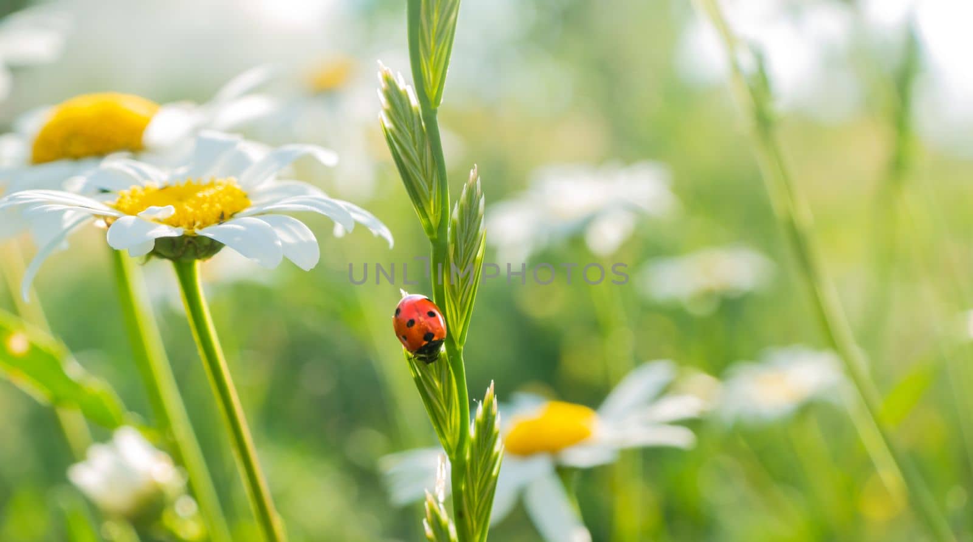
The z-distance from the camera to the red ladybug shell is 110 mm.
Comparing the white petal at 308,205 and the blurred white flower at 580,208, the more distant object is the blurred white flower.
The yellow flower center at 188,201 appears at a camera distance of 118 mm.
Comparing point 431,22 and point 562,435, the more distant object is point 562,435.
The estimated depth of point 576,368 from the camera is 381 mm.
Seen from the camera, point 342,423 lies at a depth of 382 mm.
